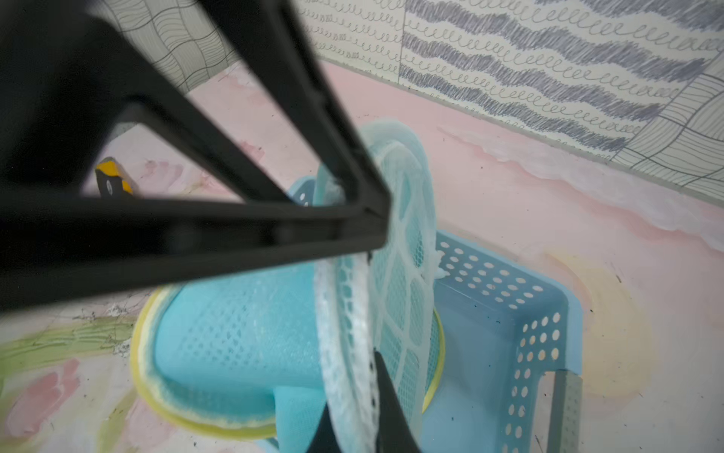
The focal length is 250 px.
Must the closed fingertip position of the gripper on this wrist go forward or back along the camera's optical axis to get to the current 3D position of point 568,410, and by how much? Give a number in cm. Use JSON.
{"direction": "forward", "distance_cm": 8.3}

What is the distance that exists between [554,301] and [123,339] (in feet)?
1.497

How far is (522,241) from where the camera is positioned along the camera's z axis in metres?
0.342

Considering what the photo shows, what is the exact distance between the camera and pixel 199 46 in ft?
1.880

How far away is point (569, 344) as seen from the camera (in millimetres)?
200

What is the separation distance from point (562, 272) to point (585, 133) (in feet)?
0.855

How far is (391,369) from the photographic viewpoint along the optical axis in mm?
110

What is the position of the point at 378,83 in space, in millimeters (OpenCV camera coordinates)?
(43, -273, 540)

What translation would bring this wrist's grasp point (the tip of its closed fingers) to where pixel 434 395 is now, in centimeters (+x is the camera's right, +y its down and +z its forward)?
(7.5, 11.1, 15.7)

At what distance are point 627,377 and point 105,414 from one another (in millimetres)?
532

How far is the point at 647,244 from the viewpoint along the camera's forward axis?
335 mm

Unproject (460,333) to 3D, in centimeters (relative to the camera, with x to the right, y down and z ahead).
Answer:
(11.4, 11.6, 28.3)

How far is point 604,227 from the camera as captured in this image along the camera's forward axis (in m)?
0.349

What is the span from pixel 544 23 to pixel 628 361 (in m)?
0.418

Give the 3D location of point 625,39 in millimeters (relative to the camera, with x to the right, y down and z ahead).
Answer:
(352, -223, 333)

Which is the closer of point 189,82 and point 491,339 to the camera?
point 491,339

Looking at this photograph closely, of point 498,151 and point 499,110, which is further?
point 499,110

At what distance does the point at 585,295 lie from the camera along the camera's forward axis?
303 mm

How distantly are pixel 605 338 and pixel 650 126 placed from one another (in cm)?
31.4

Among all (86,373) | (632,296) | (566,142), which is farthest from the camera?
(566,142)

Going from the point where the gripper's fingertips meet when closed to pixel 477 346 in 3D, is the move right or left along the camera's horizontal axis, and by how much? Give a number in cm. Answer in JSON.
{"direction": "right", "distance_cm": 12.9}

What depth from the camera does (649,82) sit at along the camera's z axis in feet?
1.134

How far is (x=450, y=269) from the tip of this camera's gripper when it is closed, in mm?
221

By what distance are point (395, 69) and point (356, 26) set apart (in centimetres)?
11.6

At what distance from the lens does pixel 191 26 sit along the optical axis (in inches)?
21.50

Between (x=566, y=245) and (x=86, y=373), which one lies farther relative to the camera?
(x=566, y=245)

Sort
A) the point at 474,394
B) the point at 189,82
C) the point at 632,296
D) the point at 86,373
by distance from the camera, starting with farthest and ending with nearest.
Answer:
the point at 189,82, the point at 632,296, the point at 86,373, the point at 474,394
